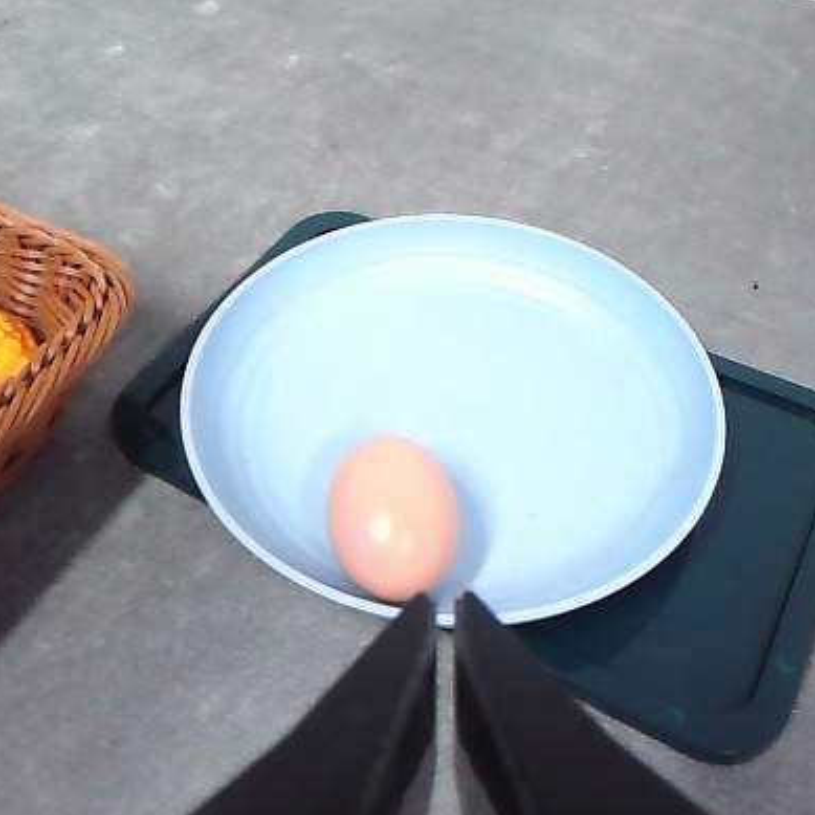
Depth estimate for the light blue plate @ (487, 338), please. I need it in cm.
About 39.9 centimeters from the camera.
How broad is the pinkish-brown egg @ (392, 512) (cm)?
About 4.2 centimeters, judging by the image.
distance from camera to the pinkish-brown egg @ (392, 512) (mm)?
The pinkish-brown egg @ (392, 512) sits about 298 millimeters away.
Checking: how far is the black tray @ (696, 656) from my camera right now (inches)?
12.4 inches from the camera.
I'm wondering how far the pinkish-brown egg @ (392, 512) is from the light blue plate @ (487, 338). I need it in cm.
Around 12.3 centimeters, point to point.
